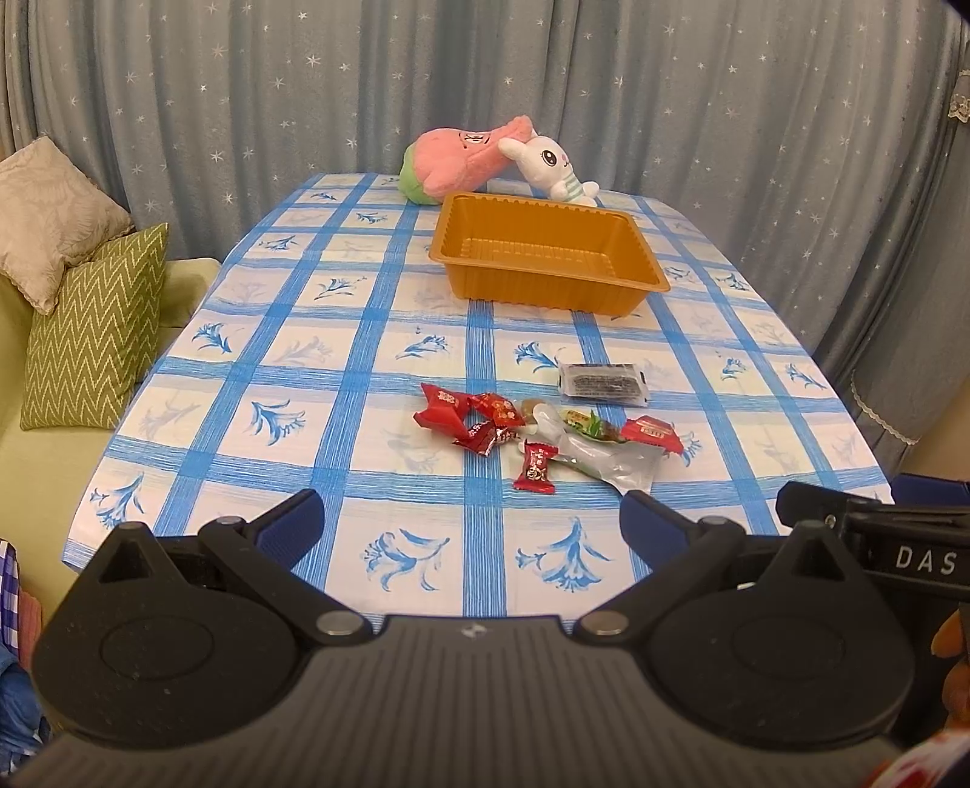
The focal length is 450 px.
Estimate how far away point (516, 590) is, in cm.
27.0
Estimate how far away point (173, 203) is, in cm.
93.9
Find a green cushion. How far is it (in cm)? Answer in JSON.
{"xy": [89, 351], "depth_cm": 66.2}
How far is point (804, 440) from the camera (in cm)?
38.2
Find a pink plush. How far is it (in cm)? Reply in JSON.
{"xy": [453, 160], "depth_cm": 66.4}
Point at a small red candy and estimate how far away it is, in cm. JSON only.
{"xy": [533, 477], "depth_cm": 32.8}
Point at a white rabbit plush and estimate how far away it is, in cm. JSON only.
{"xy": [544, 162], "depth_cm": 65.5}
